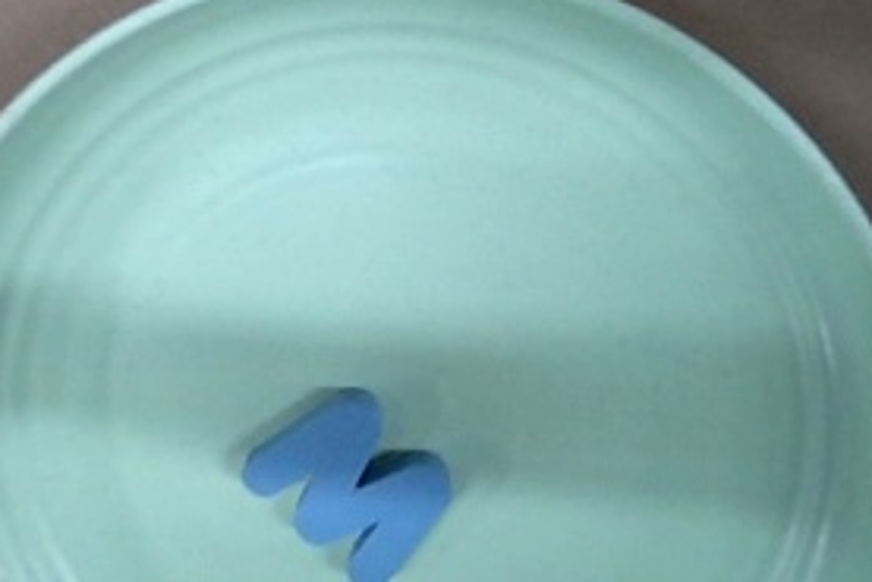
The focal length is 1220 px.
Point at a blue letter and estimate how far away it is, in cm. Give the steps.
Location: (351, 486)
Opposite edges: (290, 424), (419, 540)
Size in the image = sqrt((419 - 290)**2 + (540 - 424)**2) = 173 px
Actual size ~ 3.6 cm
Depth = focal length * actual size / size in the image = 1220 * 3.6 / 173 = 25.4 cm
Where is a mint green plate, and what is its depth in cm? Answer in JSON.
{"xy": [577, 187], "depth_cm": 23.4}
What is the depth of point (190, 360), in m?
0.254
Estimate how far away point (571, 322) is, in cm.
24.2
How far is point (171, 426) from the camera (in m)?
0.258
